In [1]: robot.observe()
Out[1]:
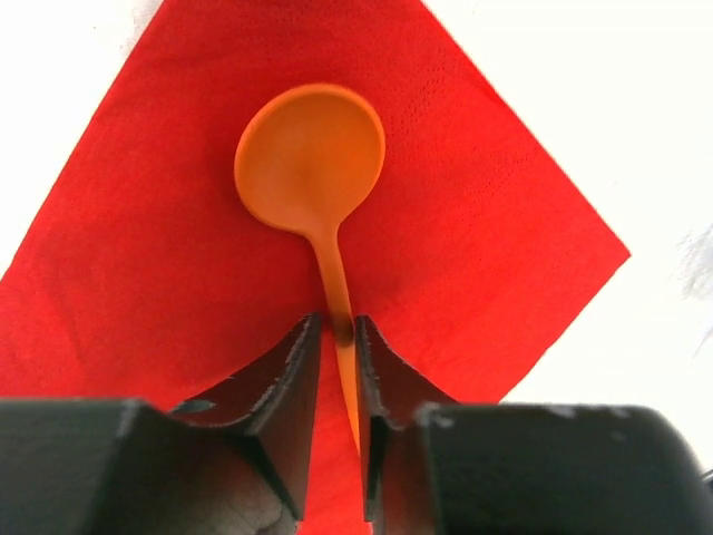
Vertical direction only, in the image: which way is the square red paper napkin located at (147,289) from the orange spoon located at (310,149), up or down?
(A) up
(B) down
(B)
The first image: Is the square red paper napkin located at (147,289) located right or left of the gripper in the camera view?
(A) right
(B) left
(B)
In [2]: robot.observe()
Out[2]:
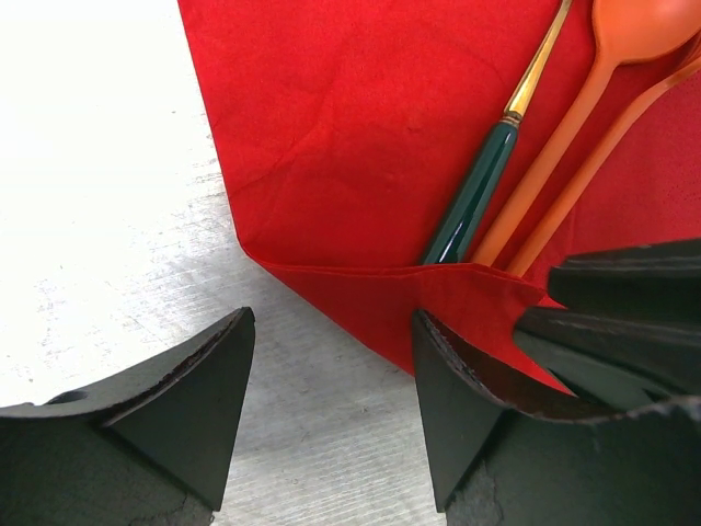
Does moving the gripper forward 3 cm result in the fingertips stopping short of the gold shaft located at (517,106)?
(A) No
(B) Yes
(B)
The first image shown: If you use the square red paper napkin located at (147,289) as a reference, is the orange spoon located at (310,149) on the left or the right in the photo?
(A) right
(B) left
(A)
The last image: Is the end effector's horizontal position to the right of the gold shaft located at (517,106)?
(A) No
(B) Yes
(A)
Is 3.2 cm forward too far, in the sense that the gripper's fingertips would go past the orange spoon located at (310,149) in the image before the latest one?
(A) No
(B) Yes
(B)
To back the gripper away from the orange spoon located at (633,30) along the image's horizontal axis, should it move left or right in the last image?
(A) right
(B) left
(B)
